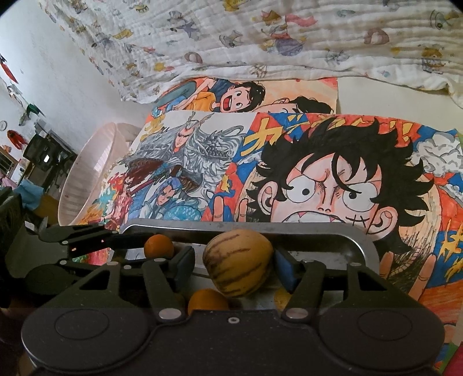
**10cm of clearance, enough for the striped melon @ (237, 257)?**
Yes.

